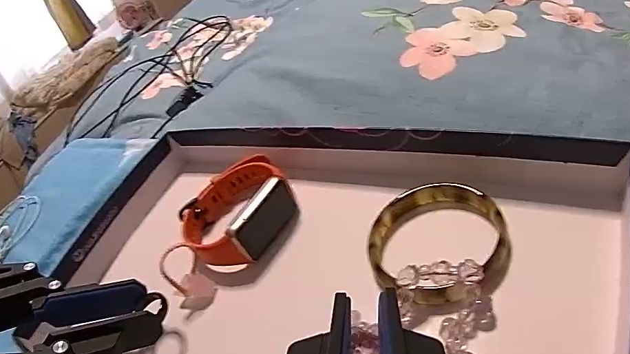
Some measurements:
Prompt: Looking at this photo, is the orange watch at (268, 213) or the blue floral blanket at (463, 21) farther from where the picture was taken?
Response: the blue floral blanket

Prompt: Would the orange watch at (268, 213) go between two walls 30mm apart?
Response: no

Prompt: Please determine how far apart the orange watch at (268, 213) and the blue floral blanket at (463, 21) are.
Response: approx. 351mm

